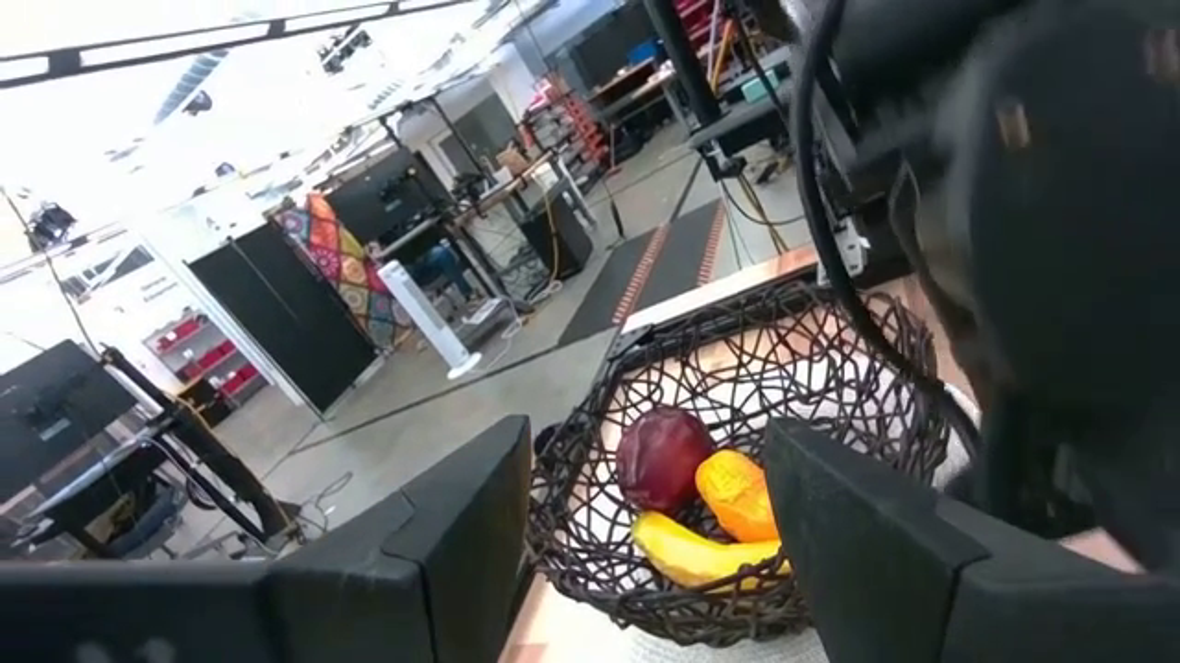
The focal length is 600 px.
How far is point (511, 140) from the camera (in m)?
5.136
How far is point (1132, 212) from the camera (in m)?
0.106
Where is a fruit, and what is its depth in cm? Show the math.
Location: (666, 444)
Edge pixels: (644, 509), (677, 410)
Apparent size = √((677 - 644)² + (509 - 410)²) = 104 px
True size ≈ 8.4 cm
Distance = focal length · true size / apparent size = 600 · 8.4 / 104 = 48.5 cm
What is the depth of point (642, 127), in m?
5.572
